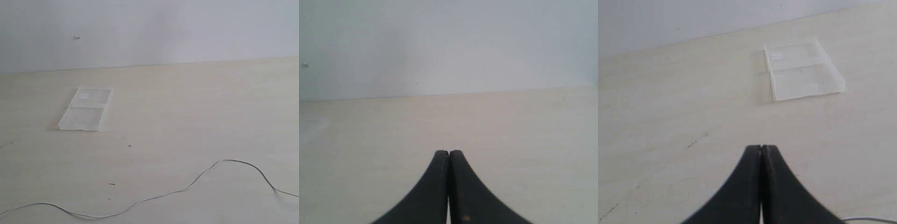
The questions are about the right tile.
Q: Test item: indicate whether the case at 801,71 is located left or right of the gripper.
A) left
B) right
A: B) right
